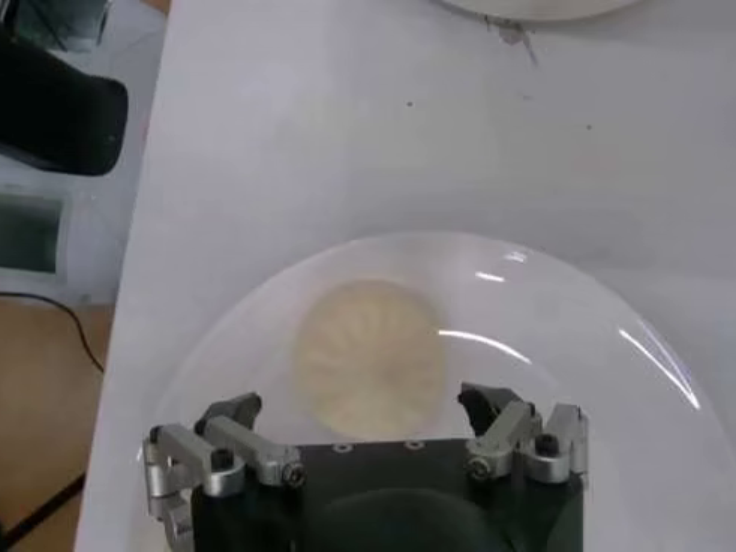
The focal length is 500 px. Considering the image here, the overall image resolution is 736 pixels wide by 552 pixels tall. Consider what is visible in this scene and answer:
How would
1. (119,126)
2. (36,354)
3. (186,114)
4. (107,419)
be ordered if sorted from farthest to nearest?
(36,354), (119,126), (186,114), (107,419)

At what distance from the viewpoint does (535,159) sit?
0.31 meters

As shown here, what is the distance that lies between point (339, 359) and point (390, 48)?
19.6 centimetres

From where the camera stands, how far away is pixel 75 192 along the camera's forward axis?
0.76 m

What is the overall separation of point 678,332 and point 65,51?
98.2 centimetres

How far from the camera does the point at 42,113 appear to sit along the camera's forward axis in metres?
0.70

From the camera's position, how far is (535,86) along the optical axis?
31.9 cm

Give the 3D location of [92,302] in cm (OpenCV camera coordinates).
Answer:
(-46.5, 4.4, 79.9)

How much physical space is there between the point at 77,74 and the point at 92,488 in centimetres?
74.0

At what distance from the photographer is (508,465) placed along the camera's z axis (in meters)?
0.16

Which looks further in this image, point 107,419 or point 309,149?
point 309,149

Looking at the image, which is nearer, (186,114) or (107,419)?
(107,419)

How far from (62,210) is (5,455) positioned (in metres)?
0.54

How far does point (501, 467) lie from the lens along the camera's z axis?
15.2 cm

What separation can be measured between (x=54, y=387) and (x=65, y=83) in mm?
590

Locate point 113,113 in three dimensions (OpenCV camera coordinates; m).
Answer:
(-0.420, -0.268, 0.787)

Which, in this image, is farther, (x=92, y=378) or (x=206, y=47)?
(x=92, y=378)

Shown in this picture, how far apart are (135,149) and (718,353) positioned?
0.81m

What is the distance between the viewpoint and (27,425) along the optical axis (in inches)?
36.70

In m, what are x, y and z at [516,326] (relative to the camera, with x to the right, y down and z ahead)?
(0.082, 0.028, 0.280)

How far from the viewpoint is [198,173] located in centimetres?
29.1

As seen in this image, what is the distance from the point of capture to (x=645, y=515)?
275 mm

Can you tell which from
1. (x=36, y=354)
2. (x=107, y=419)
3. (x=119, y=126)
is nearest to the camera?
(x=107, y=419)
